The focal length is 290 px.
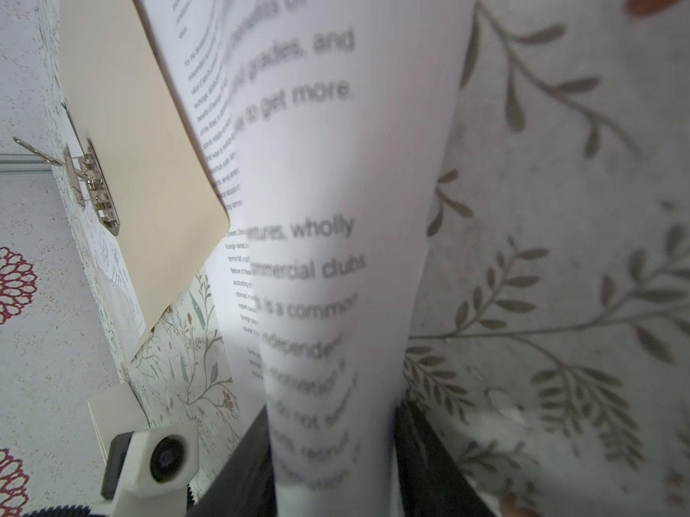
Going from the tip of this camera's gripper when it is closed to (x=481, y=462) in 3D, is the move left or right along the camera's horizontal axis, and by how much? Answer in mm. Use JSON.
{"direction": "right", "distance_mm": 42}

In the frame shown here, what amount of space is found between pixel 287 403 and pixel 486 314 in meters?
0.052

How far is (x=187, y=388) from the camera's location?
0.274 meters

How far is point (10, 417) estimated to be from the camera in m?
0.559

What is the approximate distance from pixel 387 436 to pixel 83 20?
362 millimetres

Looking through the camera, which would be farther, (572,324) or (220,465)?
(220,465)

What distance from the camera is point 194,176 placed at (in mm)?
157

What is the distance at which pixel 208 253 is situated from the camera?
17.1 cm

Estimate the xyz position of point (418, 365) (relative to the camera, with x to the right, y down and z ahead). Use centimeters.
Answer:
(2.3, 3.1, 9.1)

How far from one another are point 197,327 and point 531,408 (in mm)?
215

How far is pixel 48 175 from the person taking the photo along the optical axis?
692mm

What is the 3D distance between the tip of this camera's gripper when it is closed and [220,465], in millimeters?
232

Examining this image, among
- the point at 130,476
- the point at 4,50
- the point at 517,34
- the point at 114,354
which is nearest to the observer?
the point at 517,34

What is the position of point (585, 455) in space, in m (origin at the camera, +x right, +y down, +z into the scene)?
(0.054, 0.041, 0.066)

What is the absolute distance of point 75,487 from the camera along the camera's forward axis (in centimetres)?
59.0

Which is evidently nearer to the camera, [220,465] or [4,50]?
[220,465]

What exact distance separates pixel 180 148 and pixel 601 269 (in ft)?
0.613

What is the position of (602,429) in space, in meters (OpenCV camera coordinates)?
(0.055, 0.034, 0.063)

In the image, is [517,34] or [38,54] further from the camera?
[38,54]

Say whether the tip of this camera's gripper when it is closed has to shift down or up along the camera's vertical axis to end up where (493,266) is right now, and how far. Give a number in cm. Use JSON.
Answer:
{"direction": "up", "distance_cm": 4.6}

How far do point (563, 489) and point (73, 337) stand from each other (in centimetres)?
88.7

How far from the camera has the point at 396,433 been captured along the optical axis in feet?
0.294

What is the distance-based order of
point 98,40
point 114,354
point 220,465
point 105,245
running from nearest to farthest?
point 98,40, point 220,465, point 105,245, point 114,354

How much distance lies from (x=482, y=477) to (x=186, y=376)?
0.870ft

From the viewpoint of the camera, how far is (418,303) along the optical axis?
3.40 inches

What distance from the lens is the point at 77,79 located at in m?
0.285

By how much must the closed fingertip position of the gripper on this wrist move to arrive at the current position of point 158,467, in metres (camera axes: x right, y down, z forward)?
(-0.104, 0.063, 0.070)
